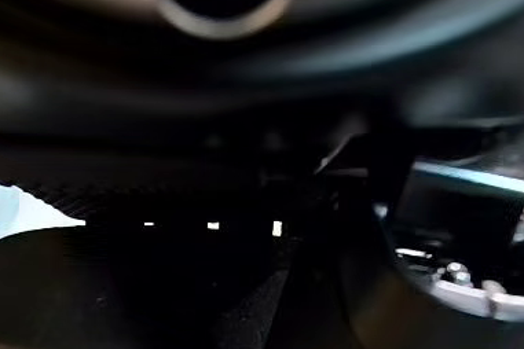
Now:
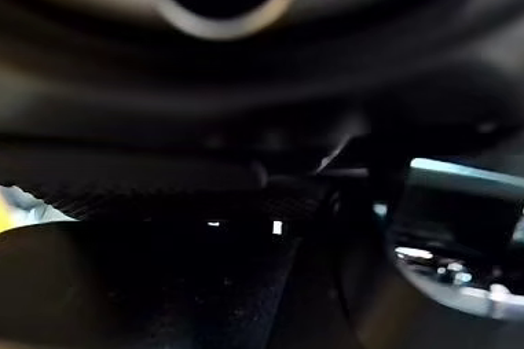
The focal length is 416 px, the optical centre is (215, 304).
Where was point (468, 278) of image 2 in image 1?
on the gripper
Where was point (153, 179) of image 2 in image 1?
on the gripper
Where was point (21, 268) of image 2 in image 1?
moved
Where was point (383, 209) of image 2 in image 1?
on the gripper
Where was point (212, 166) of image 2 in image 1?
on the gripper
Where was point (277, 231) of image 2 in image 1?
moved
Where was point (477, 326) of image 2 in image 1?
on the gripper
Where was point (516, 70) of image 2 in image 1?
on the gripper
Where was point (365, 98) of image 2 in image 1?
on the gripper
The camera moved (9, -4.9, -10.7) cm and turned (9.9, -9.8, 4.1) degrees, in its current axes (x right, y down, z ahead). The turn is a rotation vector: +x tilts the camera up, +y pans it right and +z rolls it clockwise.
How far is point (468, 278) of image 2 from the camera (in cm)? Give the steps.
Match in image 1: it moves with the camera, so can't triangulate
Depth: about 5.8 cm
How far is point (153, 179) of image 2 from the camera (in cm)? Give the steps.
Match in image 1: it moves with the camera, so can't triangulate
Depth: about 6.0 cm
